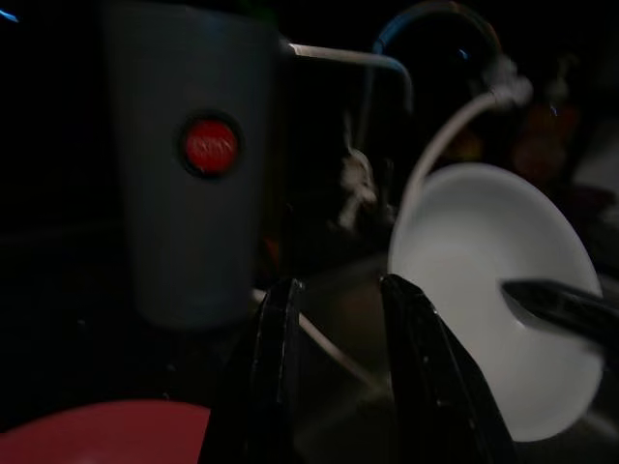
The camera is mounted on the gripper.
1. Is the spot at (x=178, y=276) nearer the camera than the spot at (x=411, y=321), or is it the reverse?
the spot at (x=411, y=321)
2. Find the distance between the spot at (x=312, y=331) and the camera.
approximately 425mm
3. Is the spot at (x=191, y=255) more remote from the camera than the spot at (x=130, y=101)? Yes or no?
yes
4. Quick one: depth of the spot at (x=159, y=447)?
approximately 225mm
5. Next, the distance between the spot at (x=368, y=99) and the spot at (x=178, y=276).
approximately 317mm
